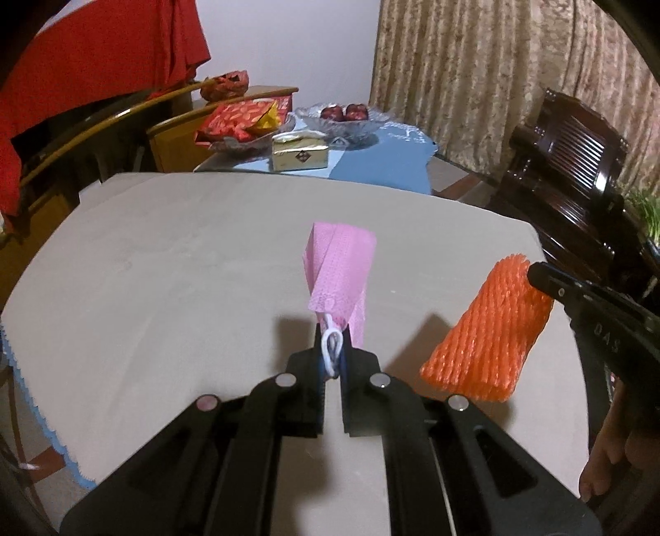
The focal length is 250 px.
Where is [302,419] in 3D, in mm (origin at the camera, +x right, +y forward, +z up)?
(-8, 63, -42)

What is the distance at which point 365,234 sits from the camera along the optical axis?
148 mm

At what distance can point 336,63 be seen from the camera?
160.0 cm

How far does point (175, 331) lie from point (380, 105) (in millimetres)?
2566

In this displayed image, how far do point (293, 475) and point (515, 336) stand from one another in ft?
0.685

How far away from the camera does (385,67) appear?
5.833ft

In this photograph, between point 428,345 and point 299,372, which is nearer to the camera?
point 299,372

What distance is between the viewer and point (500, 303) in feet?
0.513

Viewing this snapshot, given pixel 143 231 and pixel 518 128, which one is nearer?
pixel 143 231

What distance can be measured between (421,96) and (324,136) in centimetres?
192.3

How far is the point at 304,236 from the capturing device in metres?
0.370

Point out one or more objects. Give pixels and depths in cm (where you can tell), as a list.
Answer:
- orange foam net (491,330)
- pink mask (340,278): 12.6 cm
- table (165,268): 32.1 cm

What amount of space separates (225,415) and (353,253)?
102 millimetres

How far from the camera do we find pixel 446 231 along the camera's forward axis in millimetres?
389

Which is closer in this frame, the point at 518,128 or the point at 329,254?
the point at 329,254

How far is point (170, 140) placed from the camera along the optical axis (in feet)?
2.767

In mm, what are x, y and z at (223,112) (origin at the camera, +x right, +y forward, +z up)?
(-304, 564, 444)

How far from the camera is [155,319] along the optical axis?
0.263 metres
